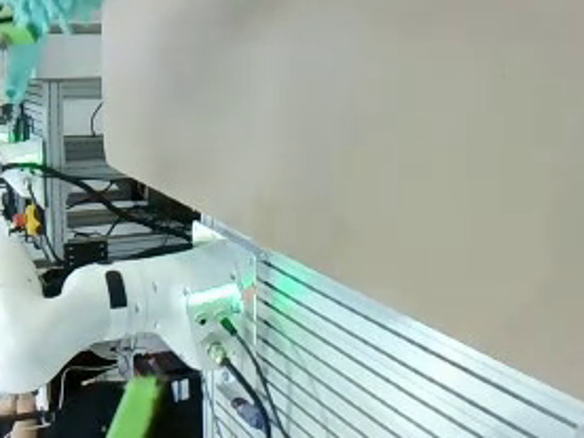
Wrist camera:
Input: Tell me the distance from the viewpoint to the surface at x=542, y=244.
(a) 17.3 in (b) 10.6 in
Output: a
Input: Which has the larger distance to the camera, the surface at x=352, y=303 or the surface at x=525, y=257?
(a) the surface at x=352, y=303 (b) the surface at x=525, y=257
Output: a
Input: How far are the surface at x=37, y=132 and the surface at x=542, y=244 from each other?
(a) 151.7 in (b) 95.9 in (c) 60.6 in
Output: b
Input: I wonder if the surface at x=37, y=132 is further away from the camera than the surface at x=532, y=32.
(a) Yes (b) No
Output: a
